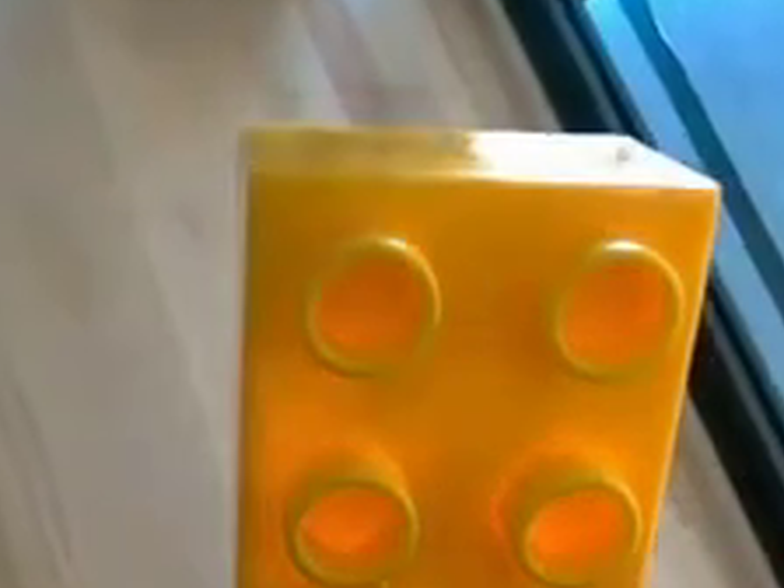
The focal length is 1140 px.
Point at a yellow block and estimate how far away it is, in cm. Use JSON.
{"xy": [481, 260], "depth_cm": 7.8}
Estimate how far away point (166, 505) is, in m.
0.306
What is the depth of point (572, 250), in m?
0.078
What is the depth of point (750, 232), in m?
1.931
